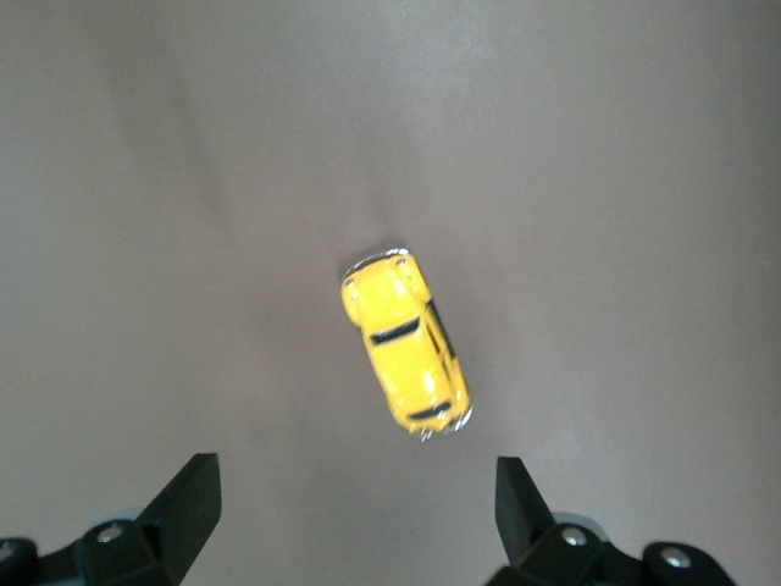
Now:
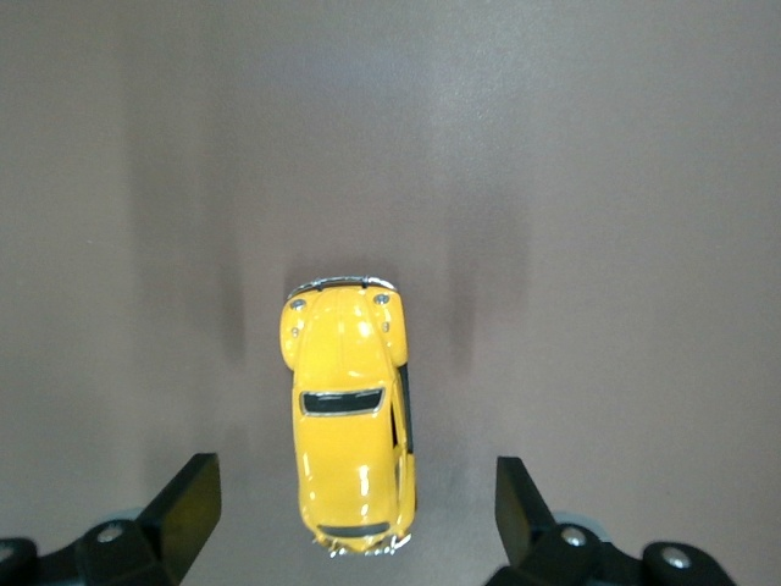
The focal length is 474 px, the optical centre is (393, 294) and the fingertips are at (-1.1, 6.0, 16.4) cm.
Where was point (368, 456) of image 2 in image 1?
[423, 362]
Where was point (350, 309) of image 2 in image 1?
[383, 274]
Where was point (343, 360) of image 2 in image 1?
[389, 307]
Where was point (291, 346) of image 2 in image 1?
[353, 310]
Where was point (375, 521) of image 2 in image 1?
[441, 402]
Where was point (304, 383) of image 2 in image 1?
[369, 330]
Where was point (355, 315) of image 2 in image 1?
[387, 277]
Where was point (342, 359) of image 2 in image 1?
[388, 307]
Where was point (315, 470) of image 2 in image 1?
[394, 381]
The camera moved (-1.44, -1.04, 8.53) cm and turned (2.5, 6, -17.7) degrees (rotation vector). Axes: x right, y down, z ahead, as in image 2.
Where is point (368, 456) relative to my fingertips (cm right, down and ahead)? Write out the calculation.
Match in image 1: (423, 362)
Lens distortion: small
With the camera's turn undone = (423, 362) rotated by (-2.5, -6, 17.7) degrees = (349, 381)
Parallax in y = 381 - 456 = -75 px
Pixels from centre = 381 - 294 = 87 px
Depth = (focal length · move down - pixels from centre · move ahead) / parallax = (474 · (-1.04) - 87 · 8.53) / (-75) = (-492.96 - 742.11) / (-75) = -1235.07 / (-75) = 16.5 cm
Right of the camera = (x - centre x) · depth / focal length = (368 - 393) · 16.5 / 474 = -0.9 cm
Down from the camera = (y - centre y) · depth / focal length = (456 - 294) · 16.5 / 474 = 5.6 cm
From the fingertips = (right, down, depth) - fingertips = (-0.9, 5.6, 16.5) - (-1.1, 6.0, 16.4) = (0.2, -0.4, 0.1) cm
Is that point where the fingertips would close? yes
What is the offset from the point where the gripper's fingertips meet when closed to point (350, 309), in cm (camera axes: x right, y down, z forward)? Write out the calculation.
Match in image 1: (383, 274)
Lens distortion: small
With the camera's turn undone = (383, 274) rotated by (-2.5, -6, 17.7) degrees = (337, 285)
Parallax in y = 285 - 309 = -24 px
Pixels from centre = 285 - 294 = -9 px
Depth = (focal length · move down - pixels from centre · move ahead) / parallax = (474 · (-1.04) - (-9) · 8.53) / (-24) = (-492.96 - (-76.77)) / (-24) = -416.19 / (-24) = 17.3 cm
Right of the camera = (x - centre x) · depth / focal length = (350 - 393) · 17.3 / 474 = -1.6 cm
Down from the camera = (y - centre y) · depth / focal length = (309 - 294) · 17.3 / 474 = 0.5 cm
From the fingertips = (right, down, depth) - fingertips = (-1.6, 0.5, 17.3) - (-1.1, 6.0, 16.4) = (-0.5, -5.5, 0.9) cm
Is that point where the fingertips would close? no
